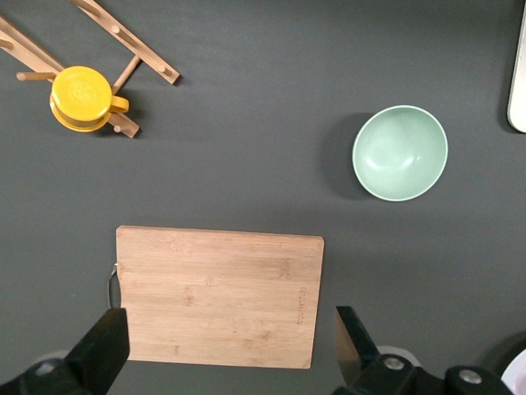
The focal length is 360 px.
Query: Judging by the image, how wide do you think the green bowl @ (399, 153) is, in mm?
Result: ~136mm.
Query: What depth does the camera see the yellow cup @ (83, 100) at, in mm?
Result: ~426mm.
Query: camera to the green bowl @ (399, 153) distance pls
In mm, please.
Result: ~537mm.
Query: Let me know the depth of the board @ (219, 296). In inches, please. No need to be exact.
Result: ~23in.
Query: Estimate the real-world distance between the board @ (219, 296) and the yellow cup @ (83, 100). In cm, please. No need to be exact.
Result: ~36cm.
